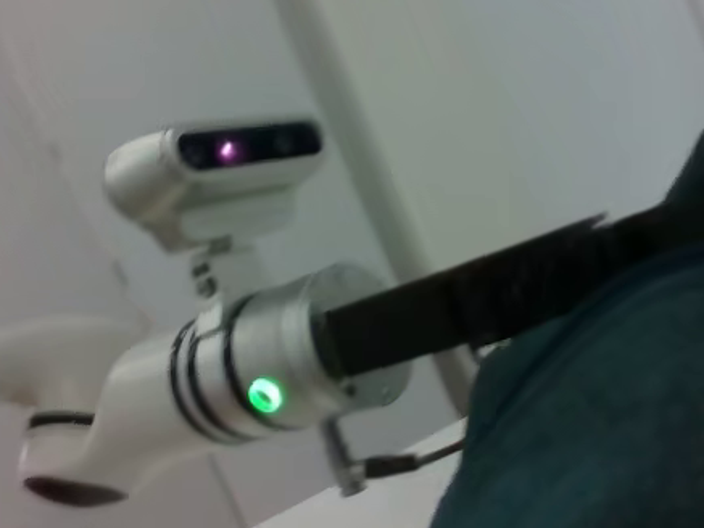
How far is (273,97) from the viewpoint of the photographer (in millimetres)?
1181

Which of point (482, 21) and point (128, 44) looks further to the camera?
point (128, 44)

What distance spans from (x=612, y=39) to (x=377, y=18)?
38.4cm

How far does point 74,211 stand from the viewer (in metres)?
1.203

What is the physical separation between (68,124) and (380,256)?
0.408m

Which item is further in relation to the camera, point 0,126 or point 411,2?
point 0,126

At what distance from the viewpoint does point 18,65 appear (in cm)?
120.3

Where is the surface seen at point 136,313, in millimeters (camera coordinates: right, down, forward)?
(-268, 61, 1229)

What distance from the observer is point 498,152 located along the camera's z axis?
2.965 feet

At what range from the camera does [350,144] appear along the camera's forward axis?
1188 millimetres

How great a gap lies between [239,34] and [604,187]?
0.576 m

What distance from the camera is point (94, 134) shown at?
119.0cm

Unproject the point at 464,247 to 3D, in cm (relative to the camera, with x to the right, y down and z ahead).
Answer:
(12.6, -1.9, 108.0)

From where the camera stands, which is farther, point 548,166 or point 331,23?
point 331,23

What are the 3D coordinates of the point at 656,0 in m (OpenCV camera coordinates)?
(0.194, -0.168, 0.618)

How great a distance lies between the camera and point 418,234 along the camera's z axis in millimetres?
1181

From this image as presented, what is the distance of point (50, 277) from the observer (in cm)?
121.3

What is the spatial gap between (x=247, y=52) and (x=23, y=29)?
0.270m

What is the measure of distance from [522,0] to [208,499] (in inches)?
31.02

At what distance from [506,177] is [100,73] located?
1.796 ft

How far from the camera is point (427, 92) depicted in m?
0.985
